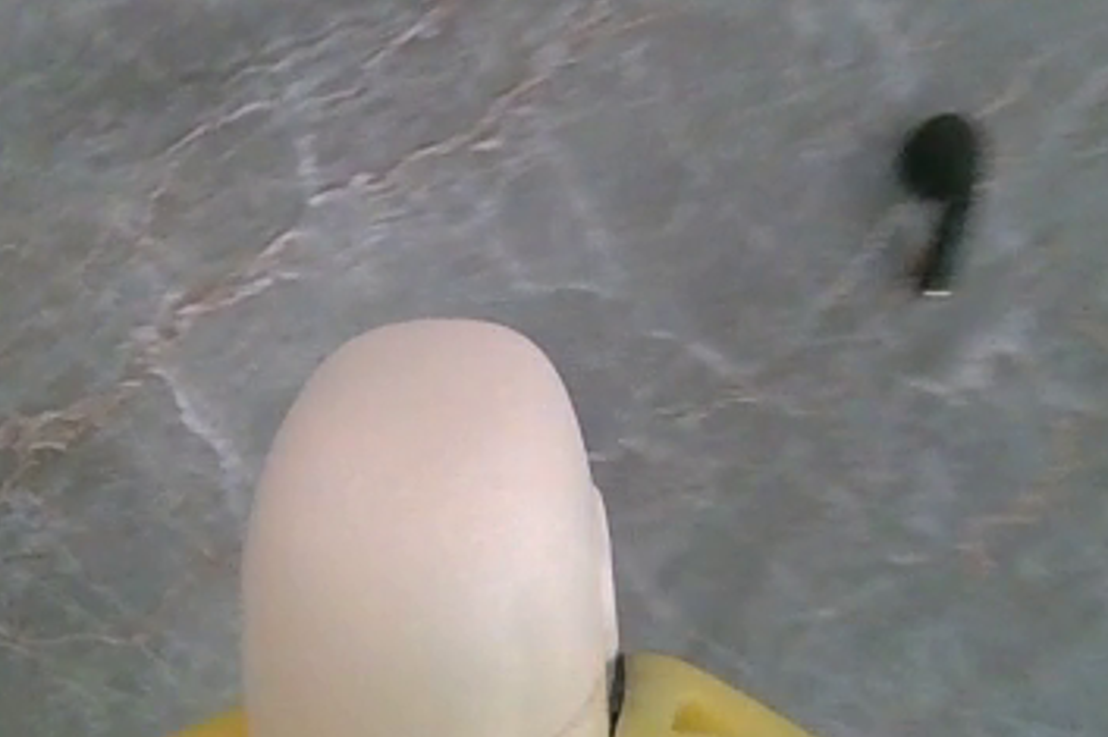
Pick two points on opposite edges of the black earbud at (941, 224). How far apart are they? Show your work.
Physical size ≈ 3.3 cm
Edges: (941, 114), (941, 296)
Size in the image = 296 − 114 = 182 px
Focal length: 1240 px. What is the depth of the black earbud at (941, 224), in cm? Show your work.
Depth = focal length × physical size ÷ size in the image = 1240 × 3.3 ÷ 182 = 22.5 cm
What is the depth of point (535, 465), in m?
0.07
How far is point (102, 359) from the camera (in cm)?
15.8
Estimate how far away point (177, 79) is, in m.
0.17
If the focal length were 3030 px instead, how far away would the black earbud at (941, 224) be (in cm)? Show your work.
Depth = focal length × physical size ÷ size in the image = 3030 × 3.3 ÷ 182 = 54.9 cm
